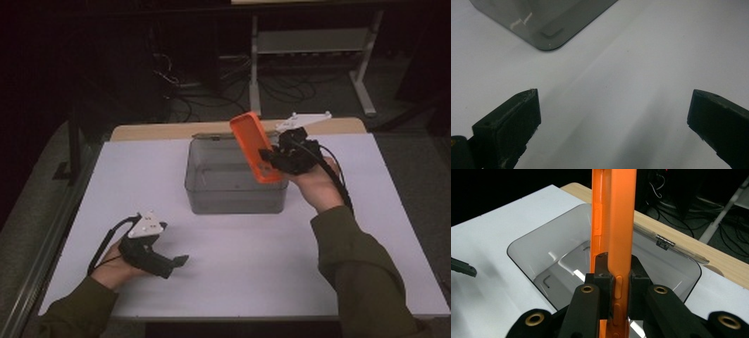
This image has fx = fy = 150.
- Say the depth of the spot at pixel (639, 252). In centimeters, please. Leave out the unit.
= 34
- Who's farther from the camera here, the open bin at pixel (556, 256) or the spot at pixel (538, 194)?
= spot at pixel (538, 194)
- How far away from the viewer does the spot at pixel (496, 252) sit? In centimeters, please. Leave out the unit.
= 35
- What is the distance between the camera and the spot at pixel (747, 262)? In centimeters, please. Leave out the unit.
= 122
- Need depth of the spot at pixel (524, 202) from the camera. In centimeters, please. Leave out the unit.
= 48
